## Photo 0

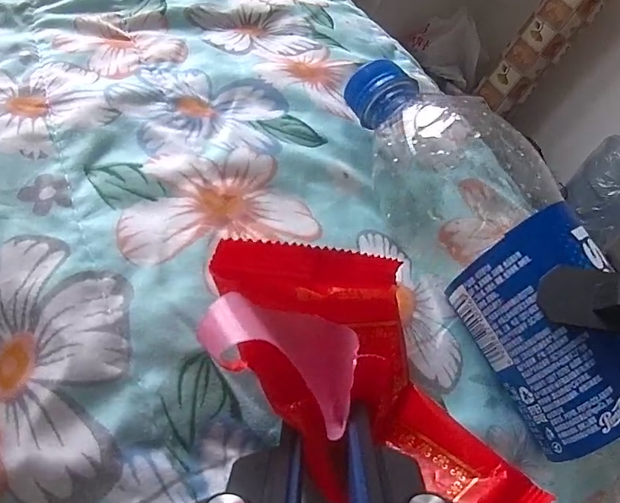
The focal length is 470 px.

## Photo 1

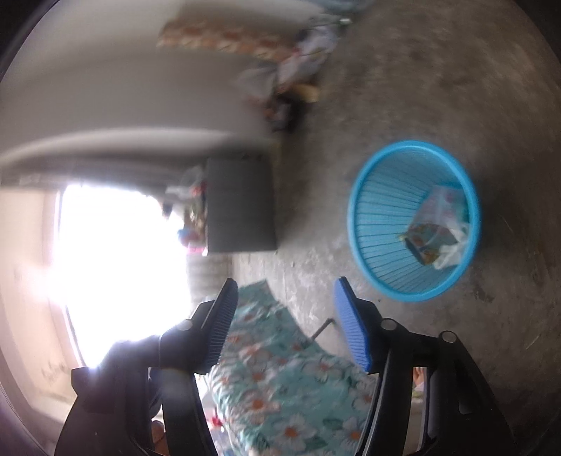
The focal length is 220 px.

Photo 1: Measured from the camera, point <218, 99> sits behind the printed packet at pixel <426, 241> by 67.0 centimeters.
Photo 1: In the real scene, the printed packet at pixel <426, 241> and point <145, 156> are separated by 155.4 centimeters, point to point.
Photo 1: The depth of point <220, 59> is 101.5 centimeters.
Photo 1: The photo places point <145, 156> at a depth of 116.1 centimeters.
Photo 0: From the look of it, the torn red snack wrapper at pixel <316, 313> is 11.2 centimeters from the camera.
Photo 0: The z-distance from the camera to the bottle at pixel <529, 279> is 14.1 centimeters.
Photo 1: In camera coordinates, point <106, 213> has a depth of 188.1 centimeters.
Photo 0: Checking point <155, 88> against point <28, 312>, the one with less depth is point <28, 312>.
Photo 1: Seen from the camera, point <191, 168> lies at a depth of 128.8 centimeters.
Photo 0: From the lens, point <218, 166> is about 16.6 centimeters away.
